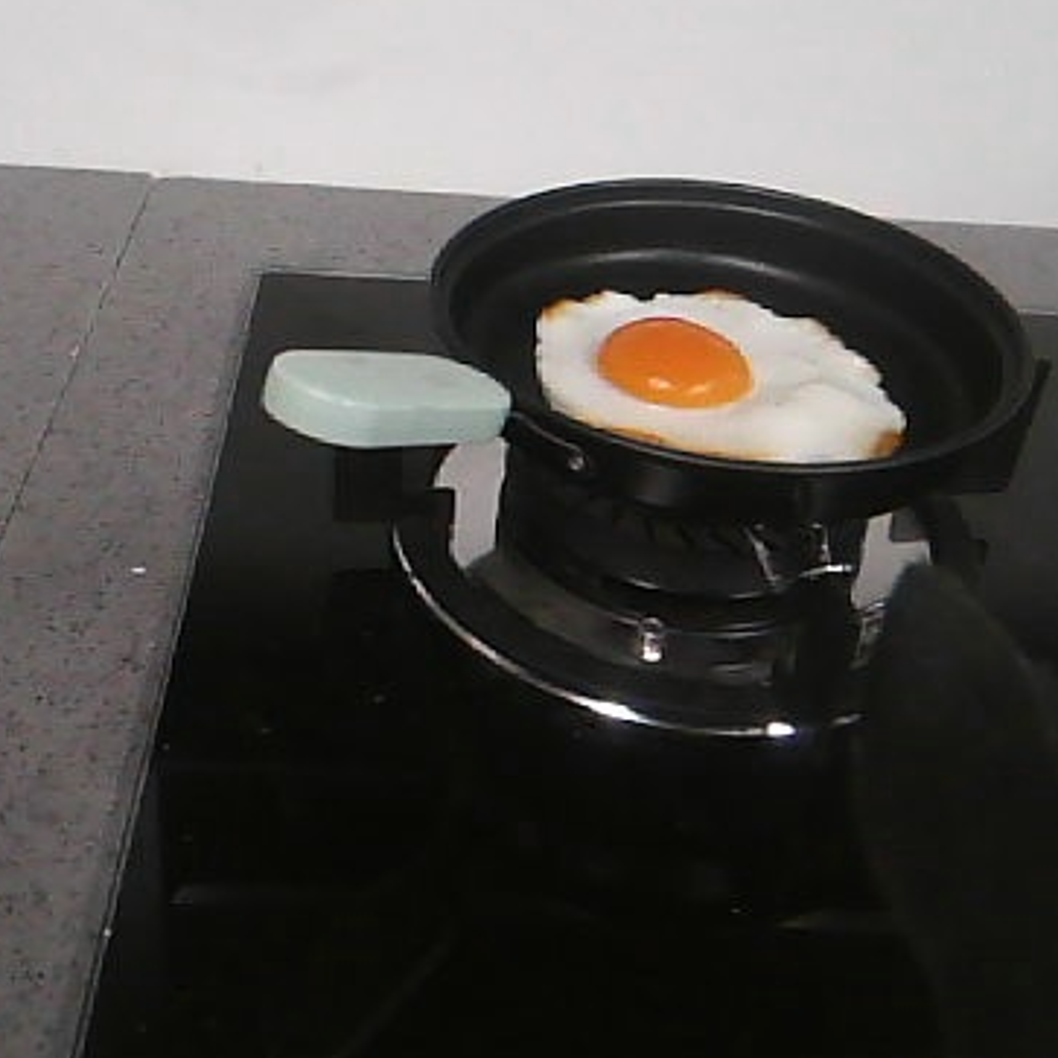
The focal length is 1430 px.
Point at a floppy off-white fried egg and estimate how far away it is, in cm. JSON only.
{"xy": [700, 374], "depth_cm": 39.2}
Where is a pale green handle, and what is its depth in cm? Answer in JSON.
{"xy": [339, 397], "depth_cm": 29.2}
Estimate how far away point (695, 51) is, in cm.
64.2
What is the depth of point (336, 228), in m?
0.640
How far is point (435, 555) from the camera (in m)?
0.417
